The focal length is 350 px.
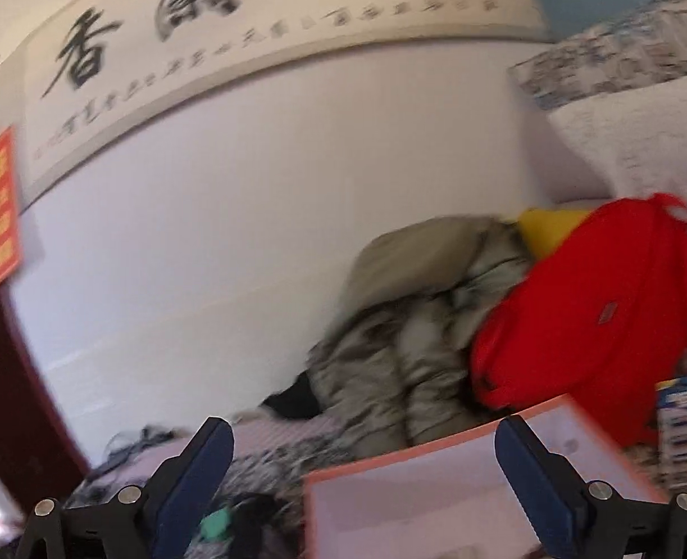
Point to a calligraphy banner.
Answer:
(271,17)

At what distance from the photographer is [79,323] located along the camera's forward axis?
32.72 inches

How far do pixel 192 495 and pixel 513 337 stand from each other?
0.541 meters

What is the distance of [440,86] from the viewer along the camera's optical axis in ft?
2.631

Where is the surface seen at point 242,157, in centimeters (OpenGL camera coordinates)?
(-25.2, 30.8, -80.5)

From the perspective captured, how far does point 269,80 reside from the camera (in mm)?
780

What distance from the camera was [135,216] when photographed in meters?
0.805

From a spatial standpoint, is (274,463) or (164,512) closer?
(164,512)

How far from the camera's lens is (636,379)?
1.190 feet

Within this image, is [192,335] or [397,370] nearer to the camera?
[397,370]

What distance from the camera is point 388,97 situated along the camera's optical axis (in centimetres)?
80.2

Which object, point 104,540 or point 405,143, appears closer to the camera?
point 104,540

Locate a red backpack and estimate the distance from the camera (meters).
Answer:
(597, 326), 0.415 meters

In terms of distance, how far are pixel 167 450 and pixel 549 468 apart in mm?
960

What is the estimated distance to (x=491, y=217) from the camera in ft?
2.039

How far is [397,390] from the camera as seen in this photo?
56.1 centimetres

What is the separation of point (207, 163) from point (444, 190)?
0.603 metres

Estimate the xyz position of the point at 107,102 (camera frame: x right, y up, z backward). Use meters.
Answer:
(-0.698, 0.548, -0.747)

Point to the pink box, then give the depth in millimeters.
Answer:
[400,506], 385 millimeters

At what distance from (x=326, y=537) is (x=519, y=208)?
898mm
